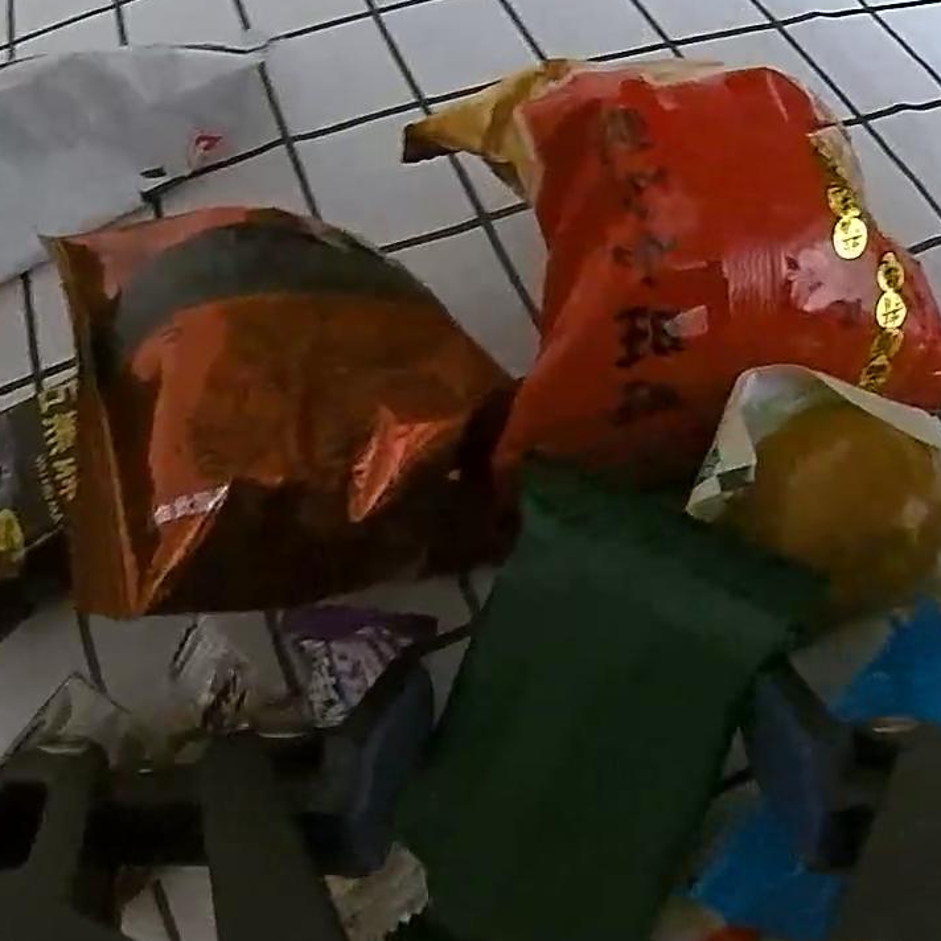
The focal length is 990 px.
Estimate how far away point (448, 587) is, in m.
0.191
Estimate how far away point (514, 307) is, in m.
0.226
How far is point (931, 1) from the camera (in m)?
0.309
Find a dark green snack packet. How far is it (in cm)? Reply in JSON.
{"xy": [549, 813], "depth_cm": 14.3}
